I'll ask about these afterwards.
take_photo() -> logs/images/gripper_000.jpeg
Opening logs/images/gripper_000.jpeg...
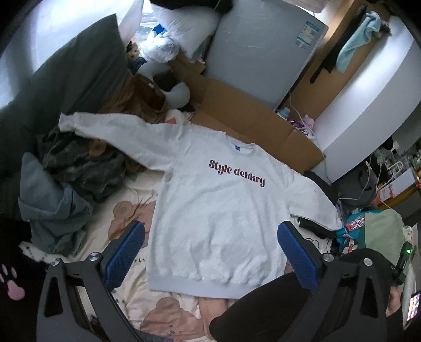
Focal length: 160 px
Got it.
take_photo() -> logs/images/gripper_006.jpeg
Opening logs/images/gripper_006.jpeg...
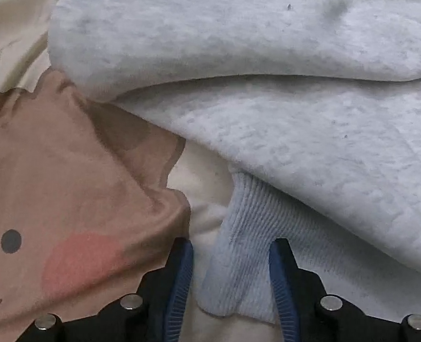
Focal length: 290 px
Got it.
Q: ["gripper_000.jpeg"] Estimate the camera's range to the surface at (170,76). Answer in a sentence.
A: That's 662mm.
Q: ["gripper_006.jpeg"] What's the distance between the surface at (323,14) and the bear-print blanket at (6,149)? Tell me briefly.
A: 150mm
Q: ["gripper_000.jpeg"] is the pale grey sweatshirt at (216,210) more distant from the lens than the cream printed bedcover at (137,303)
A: Yes
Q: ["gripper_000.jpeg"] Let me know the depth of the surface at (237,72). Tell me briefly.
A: Looks like 656mm.
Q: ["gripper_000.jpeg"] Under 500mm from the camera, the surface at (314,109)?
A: No
